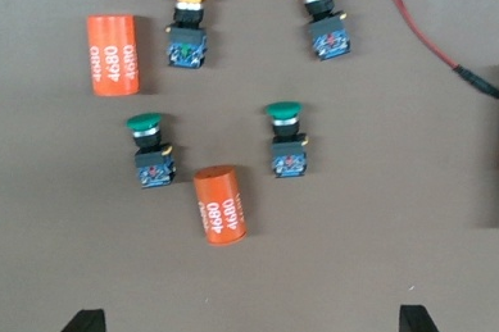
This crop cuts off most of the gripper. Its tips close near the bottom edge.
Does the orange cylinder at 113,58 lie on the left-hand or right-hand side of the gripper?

Left.

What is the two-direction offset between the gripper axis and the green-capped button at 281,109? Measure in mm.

Right by 3 mm, then up by 53 mm.

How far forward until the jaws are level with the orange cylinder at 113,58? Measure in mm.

348 mm.

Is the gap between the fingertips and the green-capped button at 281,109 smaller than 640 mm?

Yes.

